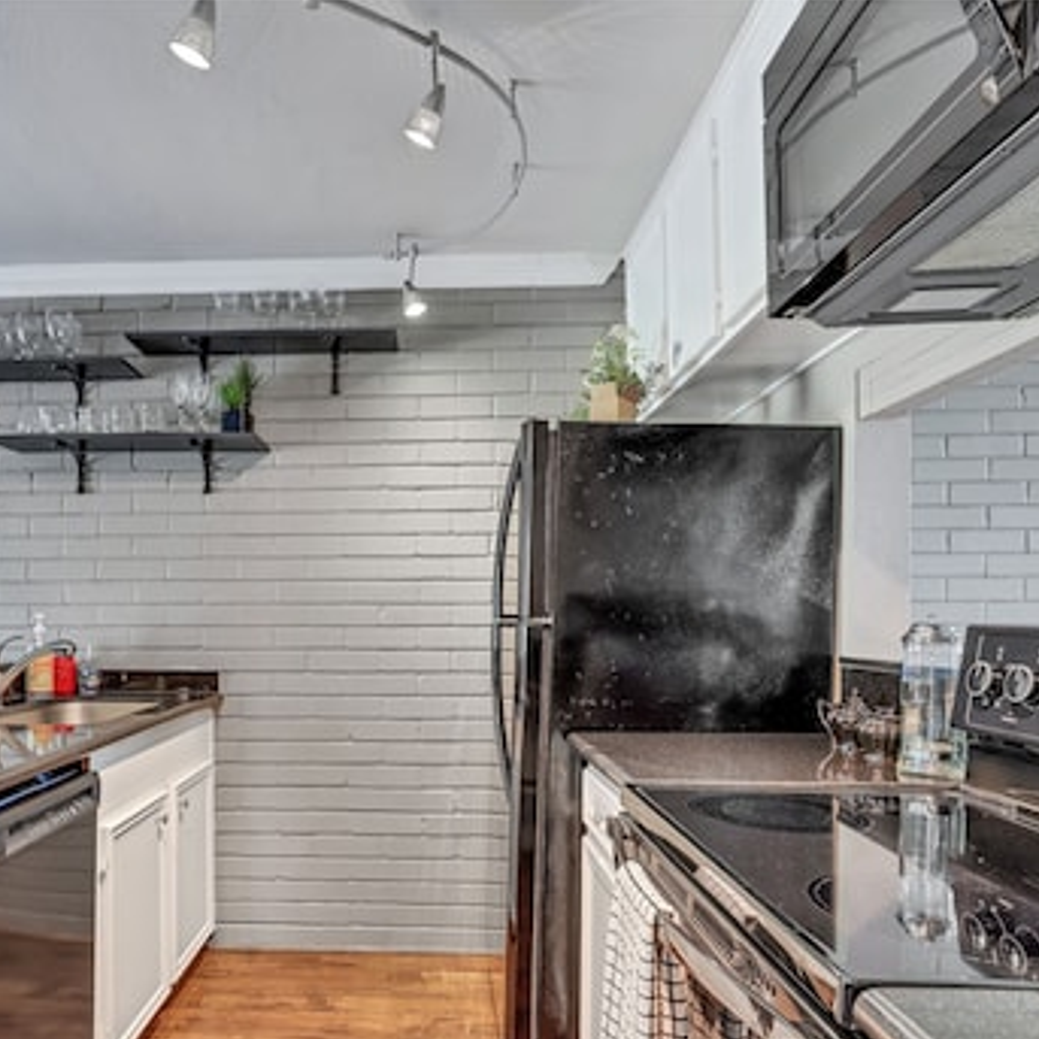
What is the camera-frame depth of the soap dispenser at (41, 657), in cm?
316.8
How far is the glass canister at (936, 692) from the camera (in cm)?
158.5
